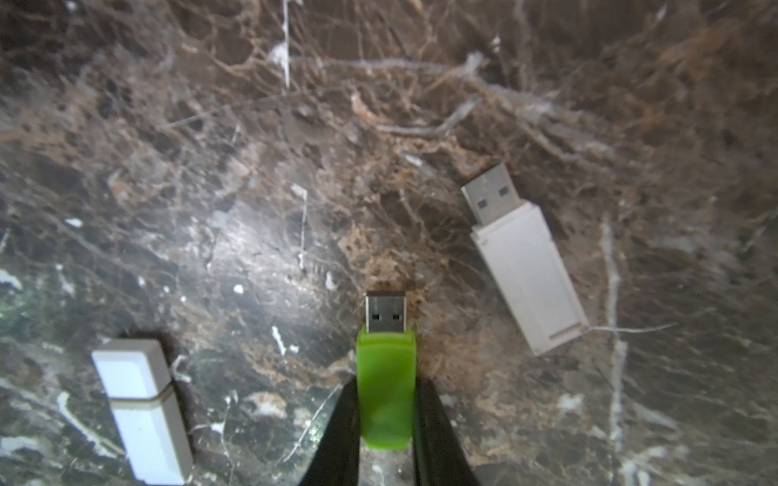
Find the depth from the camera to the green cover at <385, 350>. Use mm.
Its depth is about 82 mm.

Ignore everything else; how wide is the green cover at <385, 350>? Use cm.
I'd estimate 1.8 cm.

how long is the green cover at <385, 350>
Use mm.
About 38 mm, I think.

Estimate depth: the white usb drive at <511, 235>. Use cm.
Roughly 7.3 cm from the viewpoint.

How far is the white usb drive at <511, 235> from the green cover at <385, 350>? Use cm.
approx 4.8 cm

